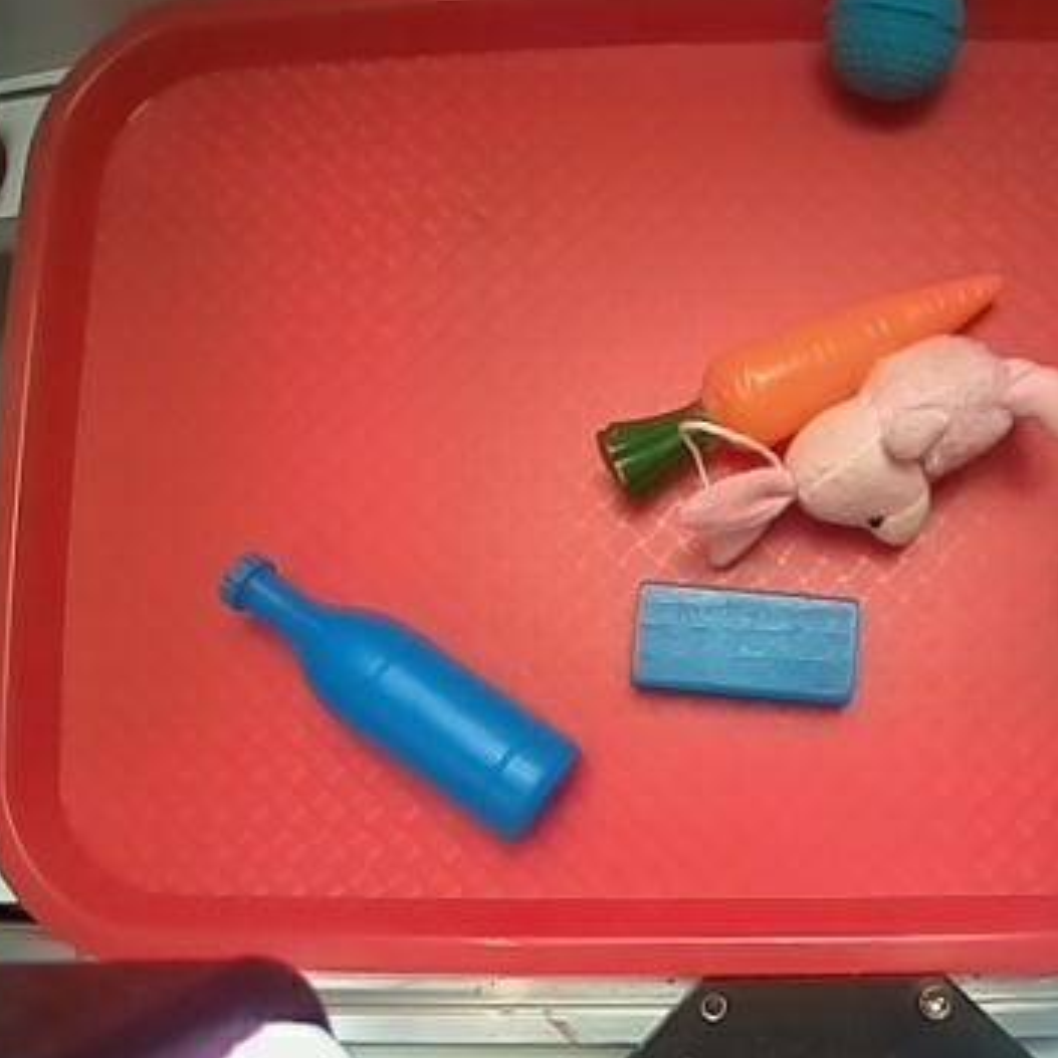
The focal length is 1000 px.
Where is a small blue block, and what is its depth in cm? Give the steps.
Position in the image: (749, 640)
Edge pixels: (633, 635), (858, 654)
Apparent size = √((858 - 633)² + (654 - 635)²) = 226 px
Actual size ≈ 7.0 cm
Depth = focal length × actual size / apparent size = 1000 × 7.0 / 226 = 31.0 cm
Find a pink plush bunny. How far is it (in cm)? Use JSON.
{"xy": [893, 441], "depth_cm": 29.1}
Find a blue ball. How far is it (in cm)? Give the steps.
Position in the image: (893, 22)
Edge pixels: (827, 25), (963, 25)
Apparent size = 963 - 827 = 136 px
Actual size ≈ 4.4 cm
Depth = focal length × actual size / apparent size = 1000 × 4.4 / 136 = 32.4 cm
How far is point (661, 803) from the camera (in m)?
0.316
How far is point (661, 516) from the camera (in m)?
0.324
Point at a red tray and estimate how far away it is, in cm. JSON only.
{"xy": [366, 290], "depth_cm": 33.2}
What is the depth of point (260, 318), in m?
0.332
